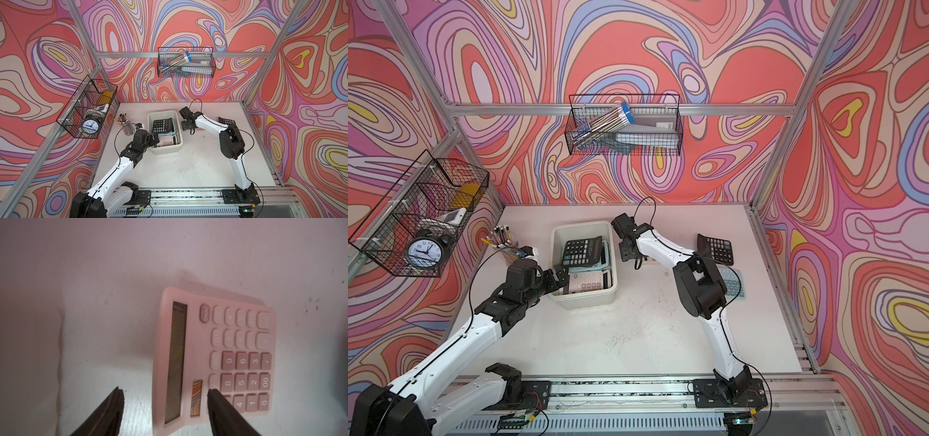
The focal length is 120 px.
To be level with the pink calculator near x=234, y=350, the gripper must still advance 0.043 m.
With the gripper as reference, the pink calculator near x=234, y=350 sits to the right.
